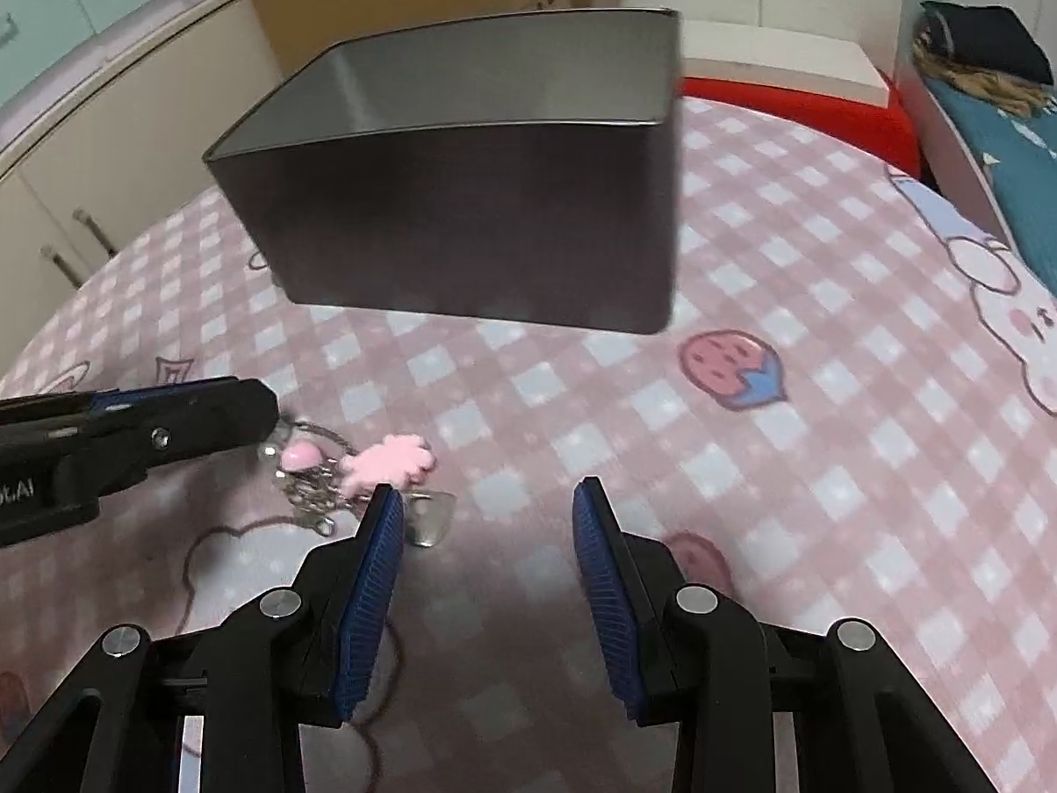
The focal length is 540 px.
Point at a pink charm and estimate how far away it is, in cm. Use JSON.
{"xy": [401, 462], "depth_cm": 14.5}
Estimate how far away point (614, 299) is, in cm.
15.0
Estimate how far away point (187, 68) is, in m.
0.68
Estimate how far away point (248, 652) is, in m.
0.06
